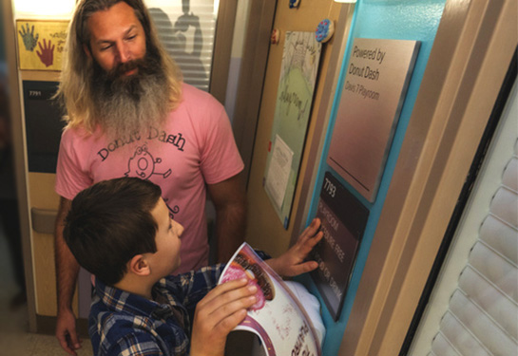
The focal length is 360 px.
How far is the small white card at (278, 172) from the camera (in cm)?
139.7
